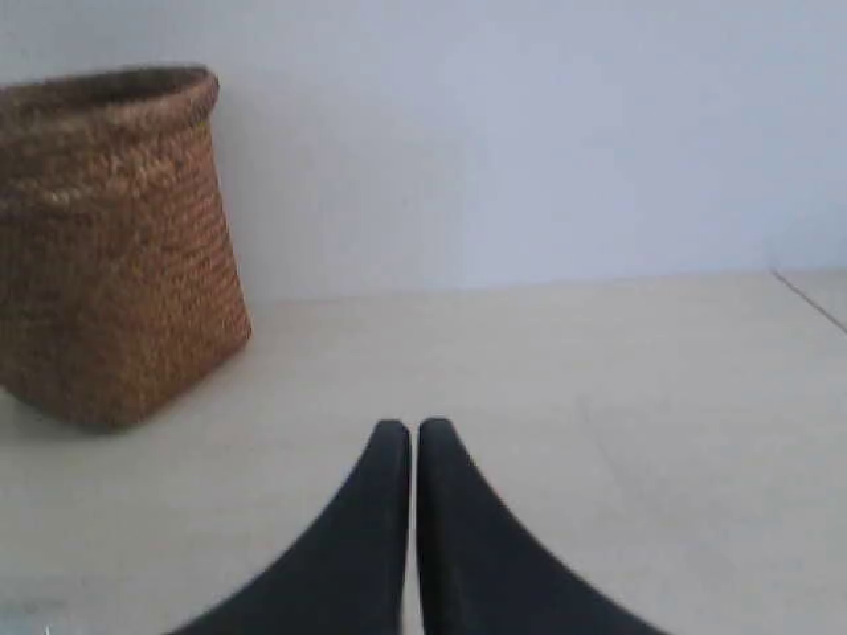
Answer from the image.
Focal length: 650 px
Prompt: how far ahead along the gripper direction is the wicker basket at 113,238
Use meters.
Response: ~0.330 m

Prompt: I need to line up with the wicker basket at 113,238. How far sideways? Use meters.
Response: left 0.205 m

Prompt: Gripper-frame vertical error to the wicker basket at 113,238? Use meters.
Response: down 0.052 m

